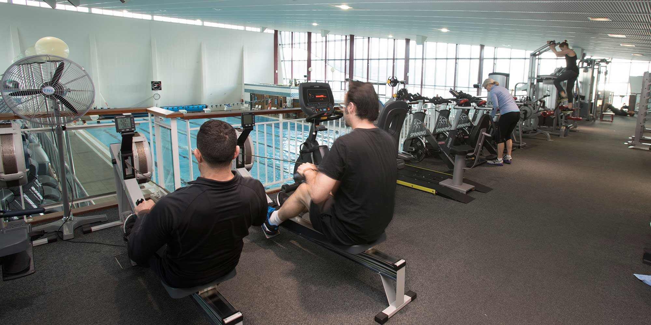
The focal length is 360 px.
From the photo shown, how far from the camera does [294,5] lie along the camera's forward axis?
7.65m

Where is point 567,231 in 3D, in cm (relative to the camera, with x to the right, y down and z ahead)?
(228, 65, 343)

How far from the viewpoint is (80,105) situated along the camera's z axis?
9.28 ft

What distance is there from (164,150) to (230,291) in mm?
8954

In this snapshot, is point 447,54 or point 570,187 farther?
point 447,54

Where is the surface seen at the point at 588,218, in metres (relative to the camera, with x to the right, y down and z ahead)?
(2.71, 0.58, 3.75)

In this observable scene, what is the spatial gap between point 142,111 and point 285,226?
7.26 feet

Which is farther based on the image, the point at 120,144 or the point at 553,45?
the point at 553,45

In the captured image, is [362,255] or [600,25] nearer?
[362,255]

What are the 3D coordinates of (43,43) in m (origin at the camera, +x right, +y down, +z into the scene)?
(-4.32, -1.83, 5.58)

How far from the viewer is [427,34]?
36.6ft

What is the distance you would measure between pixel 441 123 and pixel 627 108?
1450 centimetres

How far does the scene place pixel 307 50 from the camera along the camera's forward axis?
21.3 meters

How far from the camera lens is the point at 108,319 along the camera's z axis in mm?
2033

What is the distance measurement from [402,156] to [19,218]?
390 centimetres

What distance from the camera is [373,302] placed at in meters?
2.27

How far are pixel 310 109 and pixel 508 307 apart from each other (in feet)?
7.41

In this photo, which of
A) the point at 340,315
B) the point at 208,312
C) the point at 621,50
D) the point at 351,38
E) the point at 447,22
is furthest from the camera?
the point at 351,38

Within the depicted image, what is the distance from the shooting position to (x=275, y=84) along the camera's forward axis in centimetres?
1853

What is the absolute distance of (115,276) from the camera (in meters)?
2.48

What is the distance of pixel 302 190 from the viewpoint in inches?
95.3

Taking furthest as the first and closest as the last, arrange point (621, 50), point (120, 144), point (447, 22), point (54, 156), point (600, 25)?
point (621, 50)
point (447, 22)
point (600, 25)
point (54, 156)
point (120, 144)

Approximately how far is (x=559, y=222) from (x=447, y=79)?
1488 centimetres
